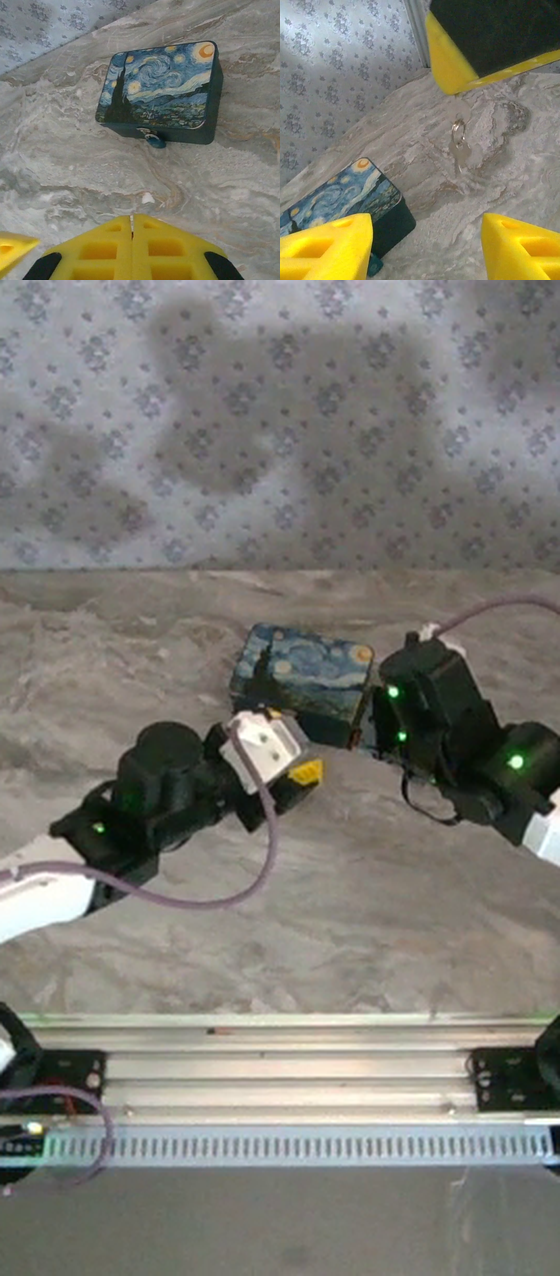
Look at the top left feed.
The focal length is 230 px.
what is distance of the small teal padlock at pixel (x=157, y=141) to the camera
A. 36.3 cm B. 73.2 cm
A.
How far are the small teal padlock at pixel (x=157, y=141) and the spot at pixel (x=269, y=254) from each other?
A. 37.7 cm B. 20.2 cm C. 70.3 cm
B.
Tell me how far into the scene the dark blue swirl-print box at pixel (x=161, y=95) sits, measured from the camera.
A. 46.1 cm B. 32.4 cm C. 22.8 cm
B.
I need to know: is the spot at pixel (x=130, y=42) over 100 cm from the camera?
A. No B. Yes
A.
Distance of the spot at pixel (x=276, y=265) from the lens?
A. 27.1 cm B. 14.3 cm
A.
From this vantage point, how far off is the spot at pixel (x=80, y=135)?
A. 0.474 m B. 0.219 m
A.
